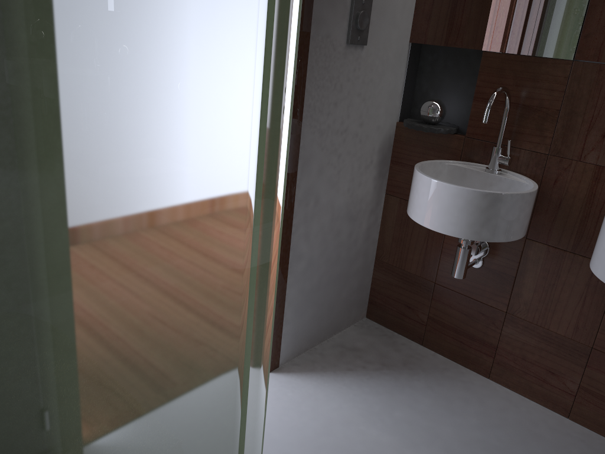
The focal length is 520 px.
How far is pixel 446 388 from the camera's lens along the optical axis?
2.10 metres

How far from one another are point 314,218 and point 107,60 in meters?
1.57

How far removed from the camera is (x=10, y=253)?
0.43 metres

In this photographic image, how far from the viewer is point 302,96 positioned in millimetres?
1730

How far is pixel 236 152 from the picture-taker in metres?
0.58

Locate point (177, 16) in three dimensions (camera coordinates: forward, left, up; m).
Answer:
(0.47, 0.11, 0.19)

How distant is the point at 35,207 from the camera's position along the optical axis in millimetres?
431

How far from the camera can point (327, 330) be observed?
2316mm

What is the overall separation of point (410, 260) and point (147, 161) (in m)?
1.93

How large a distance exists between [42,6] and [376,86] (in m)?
1.75

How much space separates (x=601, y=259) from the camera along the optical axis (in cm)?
149

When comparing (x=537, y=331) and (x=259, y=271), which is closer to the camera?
(x=259, y=271)

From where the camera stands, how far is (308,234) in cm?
200

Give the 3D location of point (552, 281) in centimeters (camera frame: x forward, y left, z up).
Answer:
(192, -92, -20)

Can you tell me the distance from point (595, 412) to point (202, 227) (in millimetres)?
1910

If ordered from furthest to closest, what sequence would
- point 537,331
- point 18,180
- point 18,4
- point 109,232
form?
point 537,331
point 109,232
point 18,180
point 18,4

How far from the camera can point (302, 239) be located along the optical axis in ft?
6.49

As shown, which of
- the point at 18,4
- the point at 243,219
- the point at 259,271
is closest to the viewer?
the point at 18,4

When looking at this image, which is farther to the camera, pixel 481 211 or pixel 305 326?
pixel 305 326

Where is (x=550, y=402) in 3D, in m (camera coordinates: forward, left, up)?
(2.02, -0.96, -0.68)

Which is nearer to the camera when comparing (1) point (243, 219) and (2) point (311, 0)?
(1) point (243, 219)

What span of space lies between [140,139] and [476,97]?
1736 millimetres

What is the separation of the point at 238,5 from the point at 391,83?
5.49ft
